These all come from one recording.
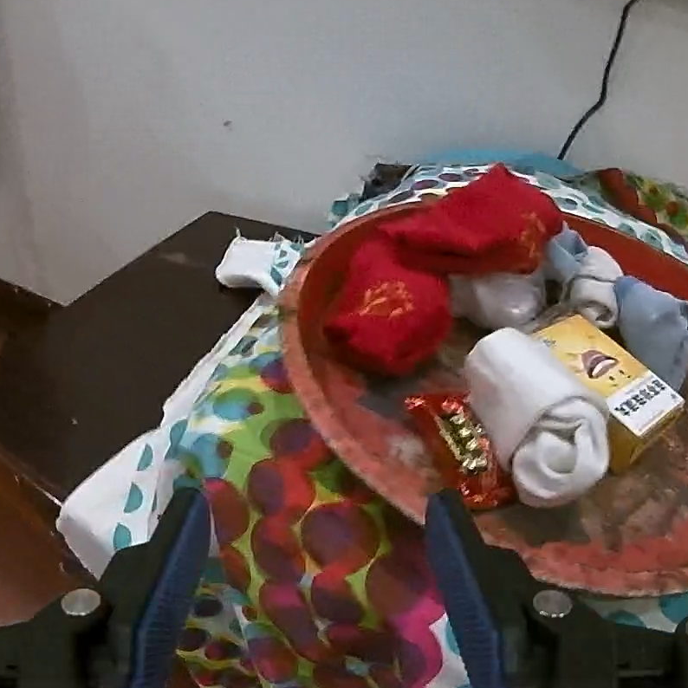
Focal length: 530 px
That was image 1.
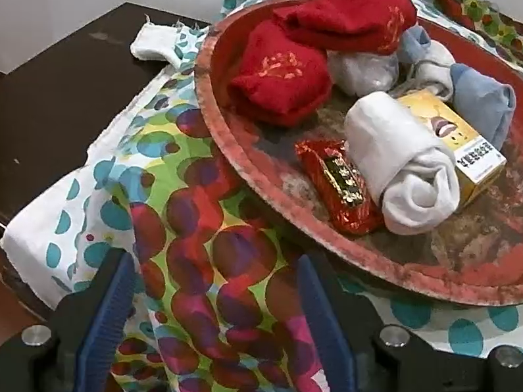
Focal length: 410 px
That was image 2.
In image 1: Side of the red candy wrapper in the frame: right.
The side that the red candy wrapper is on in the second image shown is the right.
